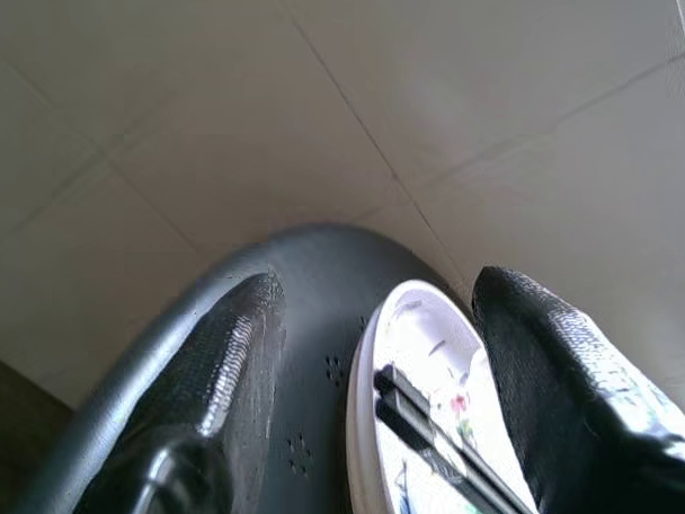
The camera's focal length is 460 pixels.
**Distance of point (263,46) from camera < 180 mm?**
Nope.

**Find the distance between point (362,88) and the camera.**
392 mm.

**Along the viewing direction, how far away is point (463,255)?**
493 mm.

**How far from the camera would you say point (299,17) is?**
361 mm.

**Which lies at the greater depth: point (635,175) or point (596,15)?**
Point (635,175).

**Let me know the depth of point (323,284).**
259 mm.

